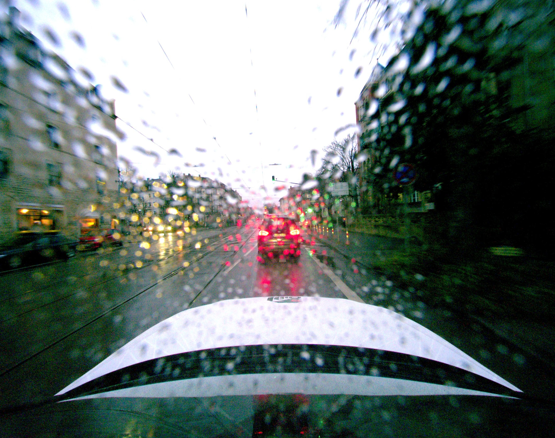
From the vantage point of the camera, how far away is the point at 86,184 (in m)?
21.9

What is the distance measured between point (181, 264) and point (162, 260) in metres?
1.74

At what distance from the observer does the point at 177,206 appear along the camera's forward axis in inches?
1784

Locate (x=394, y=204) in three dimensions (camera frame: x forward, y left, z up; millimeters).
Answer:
(15403, -8430, 994)

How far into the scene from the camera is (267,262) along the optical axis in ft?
26.2

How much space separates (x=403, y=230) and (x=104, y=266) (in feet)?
45.3

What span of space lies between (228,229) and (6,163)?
24094mm

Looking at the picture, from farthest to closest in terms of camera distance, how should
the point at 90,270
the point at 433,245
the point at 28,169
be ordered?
1. the point at 28,169
2. the point at 90,270
3. the point at 433,245

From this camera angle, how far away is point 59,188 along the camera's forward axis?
18882 mm

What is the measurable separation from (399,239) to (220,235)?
1176 inches

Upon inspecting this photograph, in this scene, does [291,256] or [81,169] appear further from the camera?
[81,169]

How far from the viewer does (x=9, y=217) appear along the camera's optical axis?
1503 cm

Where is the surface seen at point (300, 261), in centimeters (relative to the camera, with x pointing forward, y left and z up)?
(764, -71, -157)

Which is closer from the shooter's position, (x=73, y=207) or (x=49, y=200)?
(x=49, y=200)

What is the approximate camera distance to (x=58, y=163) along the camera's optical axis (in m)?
19.0

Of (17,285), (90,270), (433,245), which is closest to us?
(433,245)

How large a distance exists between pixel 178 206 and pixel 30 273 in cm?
3995

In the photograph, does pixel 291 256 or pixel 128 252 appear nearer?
pixel 291 256

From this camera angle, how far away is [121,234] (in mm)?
18027

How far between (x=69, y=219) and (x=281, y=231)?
2309cm

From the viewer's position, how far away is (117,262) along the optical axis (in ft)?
28.0

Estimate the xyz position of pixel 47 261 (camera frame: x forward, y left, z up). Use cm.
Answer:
(1154, 1298, -240)

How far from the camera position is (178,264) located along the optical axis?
7.57m
